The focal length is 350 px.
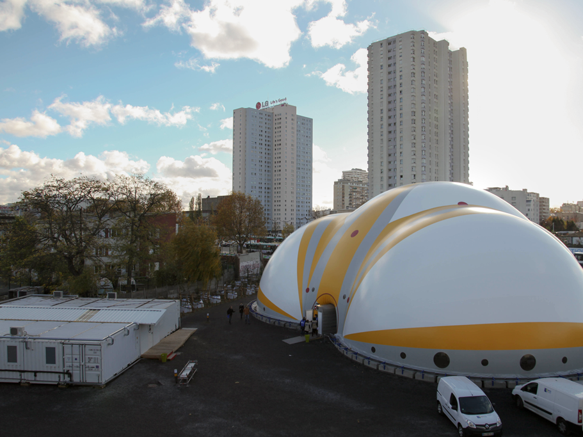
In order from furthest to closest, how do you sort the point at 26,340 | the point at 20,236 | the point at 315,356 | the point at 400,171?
the point at 400,171, the point at 20,236, the point at 315,356, the point at 26,340

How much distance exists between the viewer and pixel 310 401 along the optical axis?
13.0 metres

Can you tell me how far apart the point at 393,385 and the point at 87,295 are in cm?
2396

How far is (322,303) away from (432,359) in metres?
8.37

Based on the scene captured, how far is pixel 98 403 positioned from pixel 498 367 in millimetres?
15390

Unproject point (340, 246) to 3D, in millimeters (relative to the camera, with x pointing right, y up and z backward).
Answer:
(3170, -1817, -22631)

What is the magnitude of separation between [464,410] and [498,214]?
1081 cm

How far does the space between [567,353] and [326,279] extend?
1215 cm

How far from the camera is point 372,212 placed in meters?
22.4

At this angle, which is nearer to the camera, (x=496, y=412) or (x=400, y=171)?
(x=496, y=412)

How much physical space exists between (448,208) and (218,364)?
14.9 meters

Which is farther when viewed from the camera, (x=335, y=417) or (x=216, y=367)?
(x=216, y=367)

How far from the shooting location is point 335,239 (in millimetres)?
23897

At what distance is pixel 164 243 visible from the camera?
31.3 metres

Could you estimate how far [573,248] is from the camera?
7227cm

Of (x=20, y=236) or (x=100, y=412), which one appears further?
(x=20, y=236)

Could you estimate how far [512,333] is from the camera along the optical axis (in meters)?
14.0

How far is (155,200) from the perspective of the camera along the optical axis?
3074cm

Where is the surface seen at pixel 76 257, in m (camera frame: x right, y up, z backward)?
(-16.82, -3.06, -27.61)

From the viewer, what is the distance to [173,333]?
71.3 feet

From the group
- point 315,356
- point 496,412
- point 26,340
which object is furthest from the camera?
point 315,356

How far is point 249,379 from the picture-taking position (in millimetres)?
15019

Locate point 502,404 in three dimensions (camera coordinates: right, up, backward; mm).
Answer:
(7515, -6649, -12547)
